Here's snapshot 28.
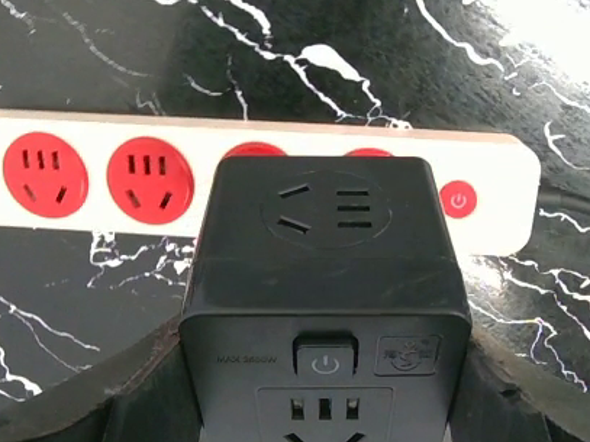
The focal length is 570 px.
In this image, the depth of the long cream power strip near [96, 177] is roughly 23.9 cm.
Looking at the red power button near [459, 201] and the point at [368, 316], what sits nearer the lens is the point at [368, 316].
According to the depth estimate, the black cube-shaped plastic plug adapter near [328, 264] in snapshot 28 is 12.1 cm from the camera.
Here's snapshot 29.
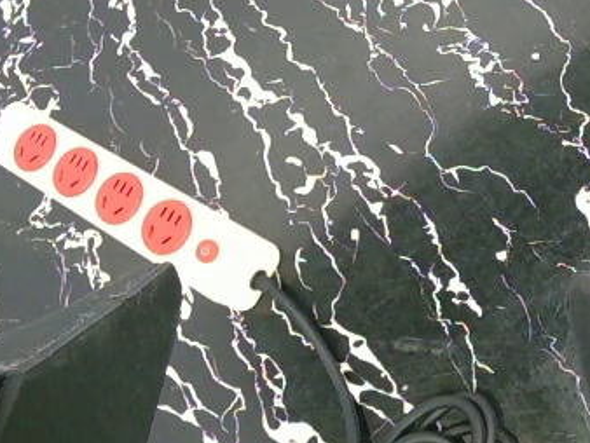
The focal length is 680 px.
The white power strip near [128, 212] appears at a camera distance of 45.2 cm.
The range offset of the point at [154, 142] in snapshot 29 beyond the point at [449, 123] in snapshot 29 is 9.0 cm.
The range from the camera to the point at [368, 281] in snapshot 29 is 40.3 cm.
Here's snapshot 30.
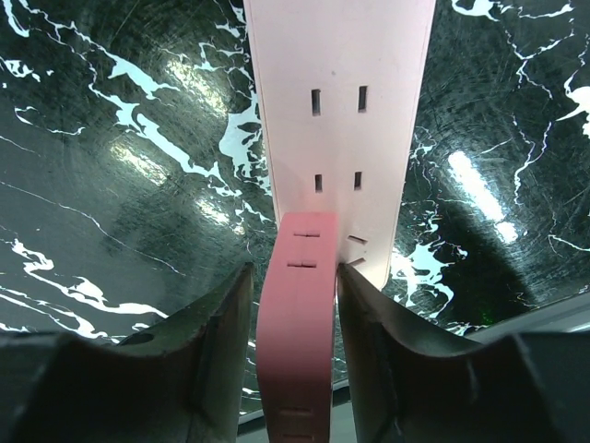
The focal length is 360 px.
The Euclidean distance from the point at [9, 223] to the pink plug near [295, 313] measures 15.3 cm.
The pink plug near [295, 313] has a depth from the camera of 9.6 cm.
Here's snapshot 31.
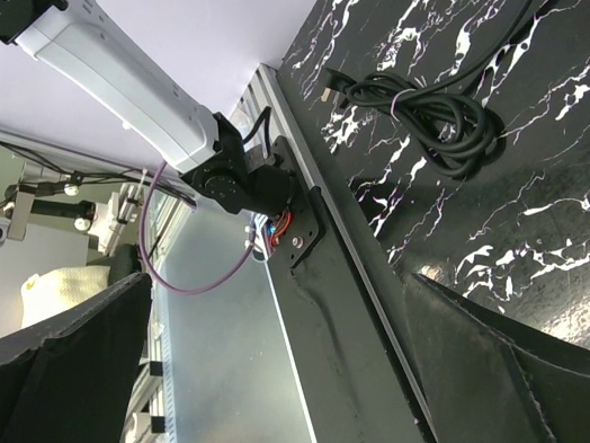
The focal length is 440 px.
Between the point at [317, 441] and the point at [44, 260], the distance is 251.3 cm.
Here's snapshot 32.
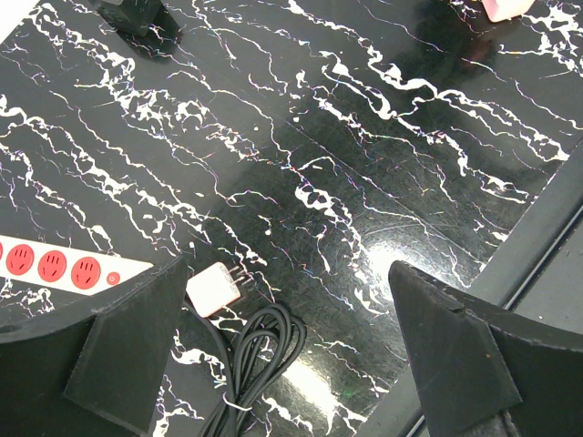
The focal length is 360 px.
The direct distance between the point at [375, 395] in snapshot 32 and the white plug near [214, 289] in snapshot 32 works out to 19.0 cm.
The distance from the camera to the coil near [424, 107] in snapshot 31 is 40.2 cm.
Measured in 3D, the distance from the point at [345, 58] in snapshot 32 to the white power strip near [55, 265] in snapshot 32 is 41.1 cm.
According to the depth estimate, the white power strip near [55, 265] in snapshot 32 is 39.6 cm from the camera.
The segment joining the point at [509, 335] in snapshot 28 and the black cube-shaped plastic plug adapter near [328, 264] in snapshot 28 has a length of 18.0 cm.
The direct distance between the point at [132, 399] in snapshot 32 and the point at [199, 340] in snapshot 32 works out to 29.8 cm.
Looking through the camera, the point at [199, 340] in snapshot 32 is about 38.2 cm away.
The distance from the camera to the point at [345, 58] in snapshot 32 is 42.0 cm.
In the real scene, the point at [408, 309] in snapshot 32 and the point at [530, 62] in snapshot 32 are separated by 39.2 cm, point to point.
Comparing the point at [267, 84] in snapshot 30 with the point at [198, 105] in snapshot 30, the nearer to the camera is the point at [267, 84] in snapshot 30.
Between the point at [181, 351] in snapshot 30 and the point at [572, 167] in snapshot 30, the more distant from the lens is the point at [572, 167] in snapshot 30.
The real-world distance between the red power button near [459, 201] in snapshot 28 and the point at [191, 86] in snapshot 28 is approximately 12.5 cm.
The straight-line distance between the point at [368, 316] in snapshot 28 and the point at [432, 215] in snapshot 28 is 3.6 cm.
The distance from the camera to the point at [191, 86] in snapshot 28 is 25.4 cm.
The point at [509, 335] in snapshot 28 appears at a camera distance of 26.5 cm.
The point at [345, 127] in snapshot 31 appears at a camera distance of 51.6 cm.
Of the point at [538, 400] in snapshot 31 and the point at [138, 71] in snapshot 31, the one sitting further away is the point at [138, 71] in snapshot 31.
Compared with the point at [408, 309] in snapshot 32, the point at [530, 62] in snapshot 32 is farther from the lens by 25.5 cm.
